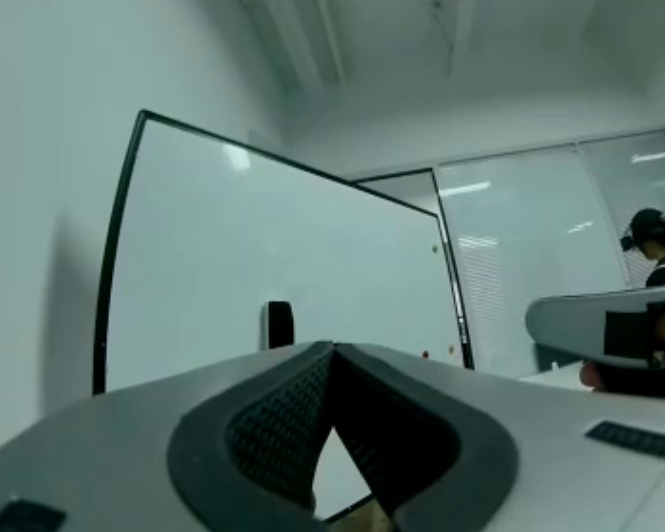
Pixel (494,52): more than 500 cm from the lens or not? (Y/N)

N

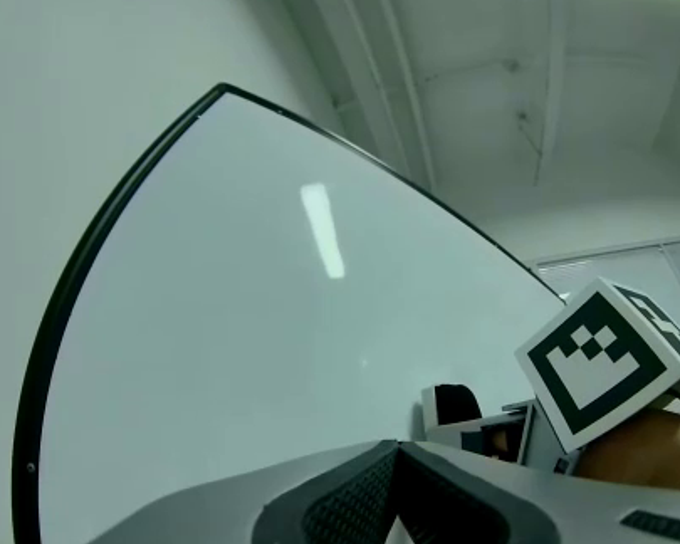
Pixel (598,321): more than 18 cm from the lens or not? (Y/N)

N

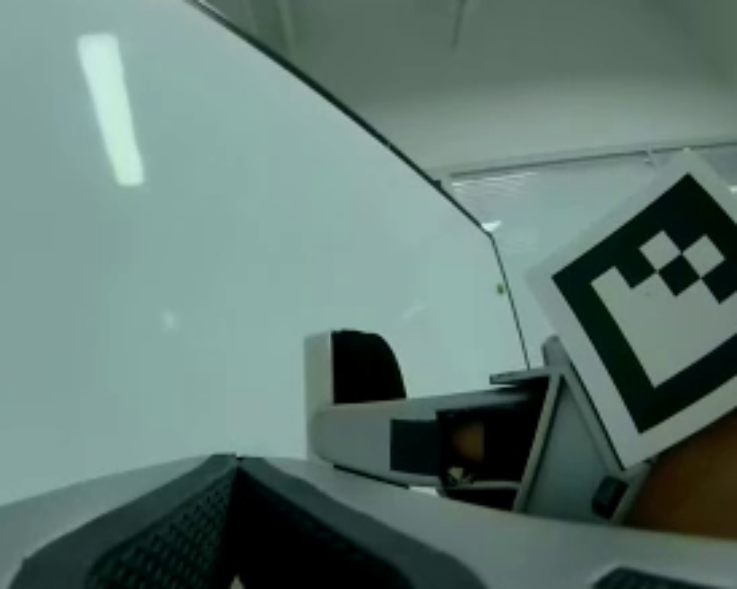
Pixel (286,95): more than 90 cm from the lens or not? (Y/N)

N

